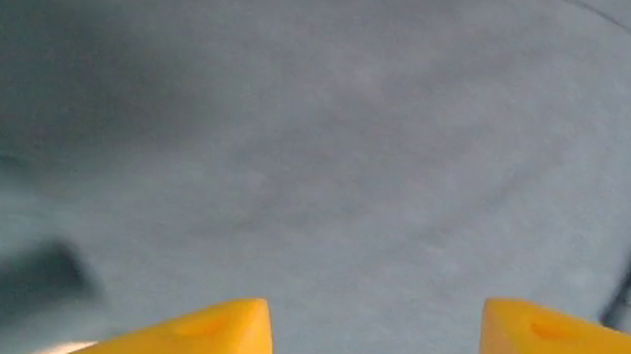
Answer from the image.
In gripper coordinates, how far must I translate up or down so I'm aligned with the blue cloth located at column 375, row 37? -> up by 0.025 m
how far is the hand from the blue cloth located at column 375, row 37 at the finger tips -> 0.066 m
